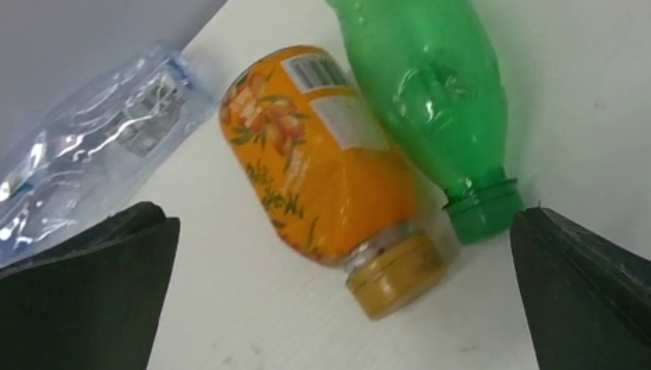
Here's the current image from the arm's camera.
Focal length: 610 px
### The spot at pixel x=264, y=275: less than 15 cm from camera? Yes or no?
No

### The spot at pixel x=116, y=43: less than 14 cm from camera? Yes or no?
No

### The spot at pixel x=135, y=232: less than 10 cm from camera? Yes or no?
No

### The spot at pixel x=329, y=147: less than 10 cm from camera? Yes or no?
No

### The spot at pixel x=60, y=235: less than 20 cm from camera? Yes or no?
No

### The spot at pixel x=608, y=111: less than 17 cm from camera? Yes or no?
No

